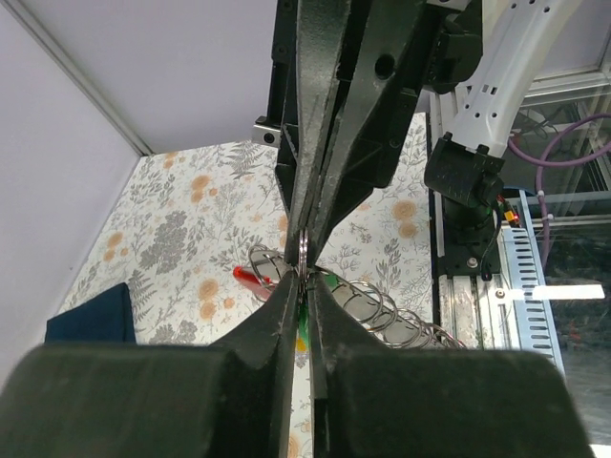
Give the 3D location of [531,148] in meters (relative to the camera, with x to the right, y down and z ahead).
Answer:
(0.378, -0.145, 0.622)

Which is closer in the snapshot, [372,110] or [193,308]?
[372,110]

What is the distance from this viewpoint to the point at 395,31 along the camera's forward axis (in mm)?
136

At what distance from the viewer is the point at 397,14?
13.5 centimetres

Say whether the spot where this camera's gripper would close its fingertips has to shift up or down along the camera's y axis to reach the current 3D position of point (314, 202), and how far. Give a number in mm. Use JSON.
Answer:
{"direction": "up", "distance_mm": 30}

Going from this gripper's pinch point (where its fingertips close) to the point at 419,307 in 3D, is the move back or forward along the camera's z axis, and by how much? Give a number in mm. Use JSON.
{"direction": "forward", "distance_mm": 356}

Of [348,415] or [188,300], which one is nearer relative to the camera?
[348,415]

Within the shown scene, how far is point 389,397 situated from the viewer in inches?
1.26

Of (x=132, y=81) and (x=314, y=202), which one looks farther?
(x=132, y=81)

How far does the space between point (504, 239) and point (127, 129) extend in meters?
0.881

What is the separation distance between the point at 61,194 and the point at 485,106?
807 millimetres

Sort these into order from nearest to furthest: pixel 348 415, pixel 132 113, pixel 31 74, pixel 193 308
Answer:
1. pixel 348 415
2. pixel 193 308
3. pixel 31 74
4. pixel 132 113

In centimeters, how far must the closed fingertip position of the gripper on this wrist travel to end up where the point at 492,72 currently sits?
39.1

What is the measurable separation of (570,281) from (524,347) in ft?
0.354

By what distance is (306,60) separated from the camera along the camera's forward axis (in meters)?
0.139

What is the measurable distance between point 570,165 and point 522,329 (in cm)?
26.2

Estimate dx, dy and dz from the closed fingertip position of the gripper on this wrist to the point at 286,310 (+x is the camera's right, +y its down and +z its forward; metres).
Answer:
(-0.002, 0.003, -0.047)

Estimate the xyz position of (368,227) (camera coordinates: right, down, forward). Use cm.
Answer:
(10.0, -1.1, 60.6)

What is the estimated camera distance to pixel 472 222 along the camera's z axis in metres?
0.521

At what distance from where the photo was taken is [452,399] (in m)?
0.032

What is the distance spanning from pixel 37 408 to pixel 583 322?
0.540 meters

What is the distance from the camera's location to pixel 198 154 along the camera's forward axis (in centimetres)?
88.2

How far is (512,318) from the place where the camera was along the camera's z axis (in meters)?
0.461

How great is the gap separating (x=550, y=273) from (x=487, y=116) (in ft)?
0.728

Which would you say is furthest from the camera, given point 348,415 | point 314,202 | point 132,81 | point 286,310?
point 132,81

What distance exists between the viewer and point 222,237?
69.9 centimetres

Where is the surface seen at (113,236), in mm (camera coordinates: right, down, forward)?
(-426, 4, 808)
